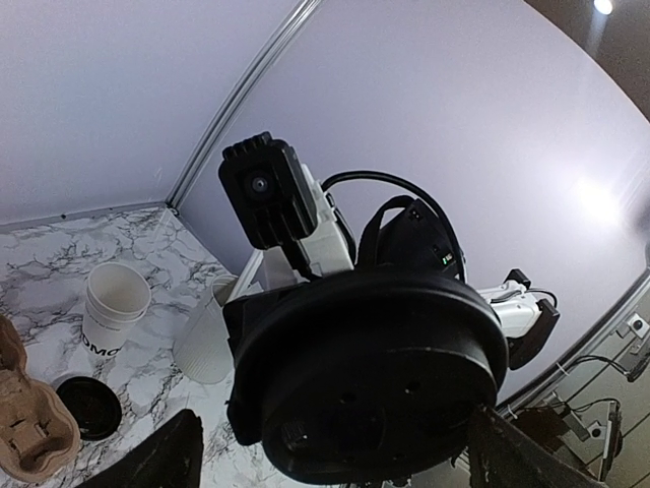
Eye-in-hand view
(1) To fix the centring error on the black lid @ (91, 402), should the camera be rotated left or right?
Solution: Left
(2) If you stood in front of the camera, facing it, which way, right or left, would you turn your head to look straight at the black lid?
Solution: Right
